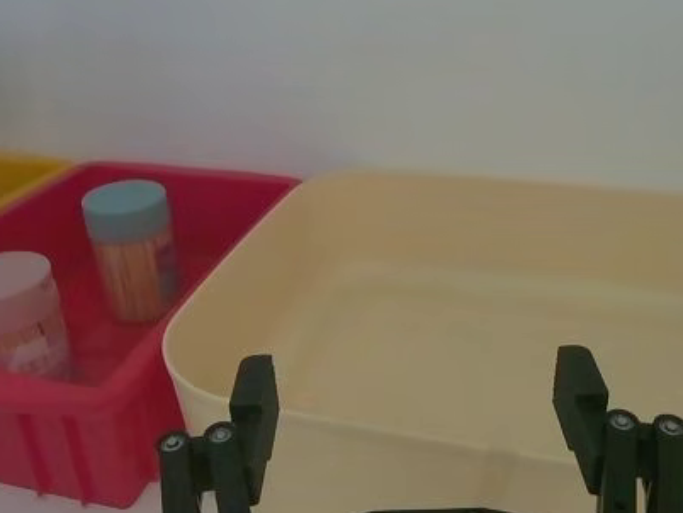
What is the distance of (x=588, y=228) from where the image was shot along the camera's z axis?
1.341ft

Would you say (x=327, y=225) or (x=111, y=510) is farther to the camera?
(x=327, y=225)

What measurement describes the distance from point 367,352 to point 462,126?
157mm

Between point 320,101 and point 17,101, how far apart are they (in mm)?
257

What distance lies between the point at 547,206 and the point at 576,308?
0.072 meters

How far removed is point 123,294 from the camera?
426 millimetres

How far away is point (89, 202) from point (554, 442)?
0.974 feet

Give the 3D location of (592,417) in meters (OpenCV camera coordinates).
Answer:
(0.057, 0.036, 0.150)

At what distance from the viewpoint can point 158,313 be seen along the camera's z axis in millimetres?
439

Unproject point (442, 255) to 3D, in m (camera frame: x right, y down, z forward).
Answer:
(0.071, -0.001, 0.466)

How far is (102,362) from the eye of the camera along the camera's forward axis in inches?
15.98

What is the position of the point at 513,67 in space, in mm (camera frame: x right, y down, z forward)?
(105, -115, 396)

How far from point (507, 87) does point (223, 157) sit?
212 millimetres

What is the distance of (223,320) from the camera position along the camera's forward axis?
34.3cm

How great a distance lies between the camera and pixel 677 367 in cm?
37.1

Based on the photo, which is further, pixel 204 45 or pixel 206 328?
pixel 204 45

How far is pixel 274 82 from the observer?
0.444m

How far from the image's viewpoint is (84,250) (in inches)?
19.99

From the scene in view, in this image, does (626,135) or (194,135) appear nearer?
(626,135)

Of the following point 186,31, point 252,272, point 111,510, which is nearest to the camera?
point 111,510

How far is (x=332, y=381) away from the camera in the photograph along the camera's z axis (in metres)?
0.391

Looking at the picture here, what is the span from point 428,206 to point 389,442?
0.253m

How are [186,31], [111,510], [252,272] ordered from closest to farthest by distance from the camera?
[111,510] → [252,272] → [186,31]
